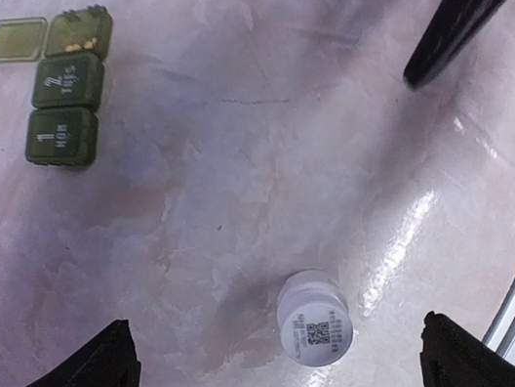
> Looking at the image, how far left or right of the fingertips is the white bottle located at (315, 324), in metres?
right 0.013 m
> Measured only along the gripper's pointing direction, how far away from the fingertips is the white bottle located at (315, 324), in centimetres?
1.2 cm
